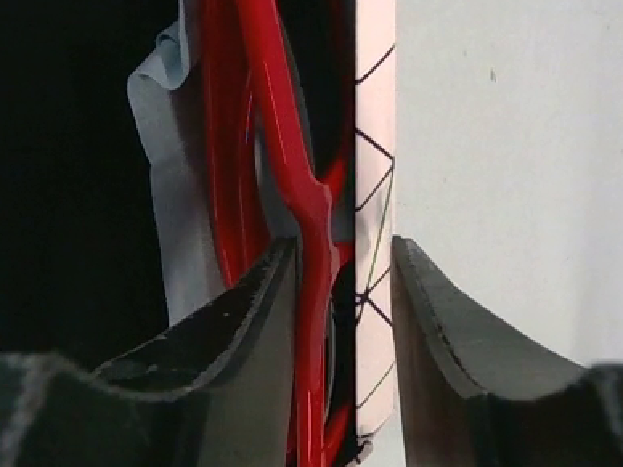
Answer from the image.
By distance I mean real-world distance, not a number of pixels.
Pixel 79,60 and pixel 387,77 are 2.6 in apart.
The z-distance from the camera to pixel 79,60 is 5.0 in.
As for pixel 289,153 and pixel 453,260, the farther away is pixel 453,260.
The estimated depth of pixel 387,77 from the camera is 5.7 in.
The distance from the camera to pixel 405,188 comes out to 8.1 in.
